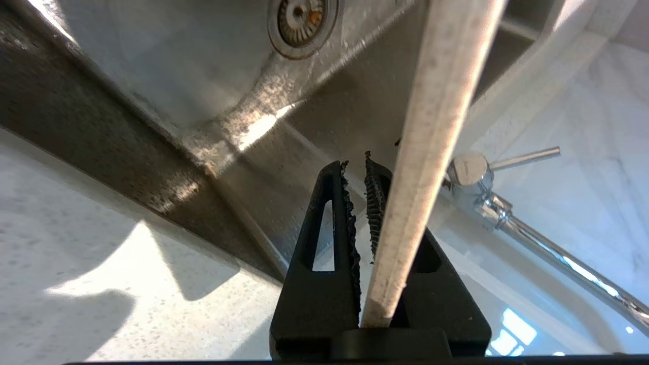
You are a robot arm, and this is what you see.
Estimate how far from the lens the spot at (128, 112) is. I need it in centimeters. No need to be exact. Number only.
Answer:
33
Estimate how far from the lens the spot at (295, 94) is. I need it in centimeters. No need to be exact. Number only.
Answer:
49
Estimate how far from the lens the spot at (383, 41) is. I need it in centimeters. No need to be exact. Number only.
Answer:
52
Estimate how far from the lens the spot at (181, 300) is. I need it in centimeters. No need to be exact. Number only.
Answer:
23
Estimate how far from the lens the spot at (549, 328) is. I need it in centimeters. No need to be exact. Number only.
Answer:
40
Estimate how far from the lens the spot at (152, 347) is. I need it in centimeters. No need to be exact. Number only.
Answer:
24
